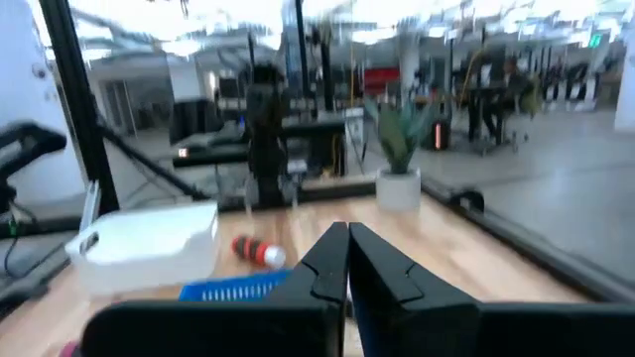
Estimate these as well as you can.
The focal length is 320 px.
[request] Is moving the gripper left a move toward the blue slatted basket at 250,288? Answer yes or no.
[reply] yes
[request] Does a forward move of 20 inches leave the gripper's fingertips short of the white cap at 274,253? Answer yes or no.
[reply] no
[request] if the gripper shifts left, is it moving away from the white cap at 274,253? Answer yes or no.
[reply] no
